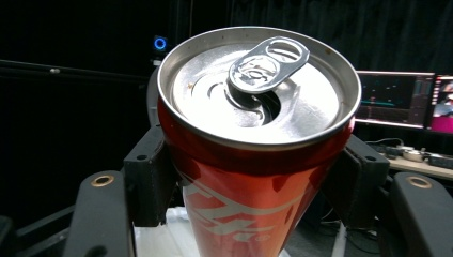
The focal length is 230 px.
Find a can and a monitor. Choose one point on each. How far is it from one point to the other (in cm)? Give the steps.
Can: at (259, 102), depth ≈ 7.8 cm
Monitor: at (395, 102), depth ≈ 150.7 cm
Gap in the image plane ≈ 111.8 cm
Depth gap = 150.7 - 7.8 = 142.9 cm
Distance = √(gap in the image plane² + depth gap²) = √(111.8² + 142.9²) = 181.4 cm
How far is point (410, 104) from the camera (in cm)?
146.7
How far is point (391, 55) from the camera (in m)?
1.661
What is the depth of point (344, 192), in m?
0.081
